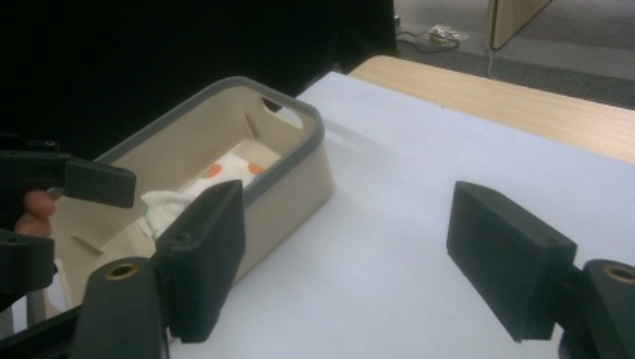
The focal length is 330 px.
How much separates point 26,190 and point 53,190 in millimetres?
172

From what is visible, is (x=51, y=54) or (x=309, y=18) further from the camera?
(x=309, y=18)

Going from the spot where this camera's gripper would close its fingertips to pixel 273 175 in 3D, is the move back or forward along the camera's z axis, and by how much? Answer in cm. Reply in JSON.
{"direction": "forward", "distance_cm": 14.8}

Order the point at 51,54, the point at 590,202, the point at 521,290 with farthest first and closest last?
the point at 51,54, the point at 590,202, the point at 521,290

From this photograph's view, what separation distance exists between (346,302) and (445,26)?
2012 millimetres

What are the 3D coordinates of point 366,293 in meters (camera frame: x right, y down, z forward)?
(0.040, 0.092, 0.262)

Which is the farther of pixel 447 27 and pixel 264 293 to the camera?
pixel 447 27

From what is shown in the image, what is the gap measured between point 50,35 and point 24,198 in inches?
32.20

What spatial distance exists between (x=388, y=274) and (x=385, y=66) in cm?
36.9

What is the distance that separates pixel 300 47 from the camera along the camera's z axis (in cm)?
129.5

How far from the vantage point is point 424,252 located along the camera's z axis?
0.272 meters

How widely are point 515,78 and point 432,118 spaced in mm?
1314

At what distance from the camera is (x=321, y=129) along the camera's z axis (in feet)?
0.926

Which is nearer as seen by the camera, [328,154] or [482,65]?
[328,154]

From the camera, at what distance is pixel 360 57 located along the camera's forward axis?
1502 millimetres

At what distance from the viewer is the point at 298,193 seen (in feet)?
0.978

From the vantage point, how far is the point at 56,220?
33.5 centimetres

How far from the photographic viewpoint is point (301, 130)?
0.343 meters

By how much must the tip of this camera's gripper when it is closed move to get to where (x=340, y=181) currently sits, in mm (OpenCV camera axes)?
(17, -4, 239)

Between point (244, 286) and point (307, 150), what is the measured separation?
137 millimetres

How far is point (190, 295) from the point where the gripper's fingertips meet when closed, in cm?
6.2

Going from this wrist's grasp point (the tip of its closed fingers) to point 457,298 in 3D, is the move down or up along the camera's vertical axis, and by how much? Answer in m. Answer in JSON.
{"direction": "down", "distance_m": 0.082}

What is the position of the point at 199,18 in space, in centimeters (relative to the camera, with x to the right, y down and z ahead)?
(-35.2, -48.4, 97.3)

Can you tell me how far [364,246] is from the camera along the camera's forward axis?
0.291 meters

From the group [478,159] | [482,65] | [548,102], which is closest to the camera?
[478,159]

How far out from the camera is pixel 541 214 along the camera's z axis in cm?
26.6

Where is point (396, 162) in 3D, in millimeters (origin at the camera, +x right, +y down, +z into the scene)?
(85, -18, 349)
